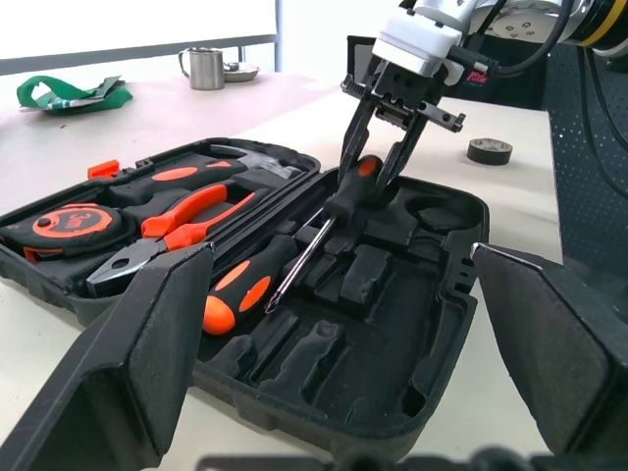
What's the distance to the black-and-orange screwdriver at 342,195 from the camera position? Answer: ~28 cm
quick q: the point at 381,254 farther from cam than the point at 298,353? Return a boolean. Answer: true
What's the camera's distance to the point at 433,19? Answer: ~24 cm
the point at 422,90 further from lens than the point at 508,30
Return a boolean. Answer: false
Distance of the point at 584,304 from the lens? Answer: ~7 cm
Is the point at 400,285 less than 14 cm away from where the picture was taken? Return a boolean. Answer: false
Determine the distance from the black-and-orange screwdriver at 342,195 to the point at 298,353. Answer: ~14 cm
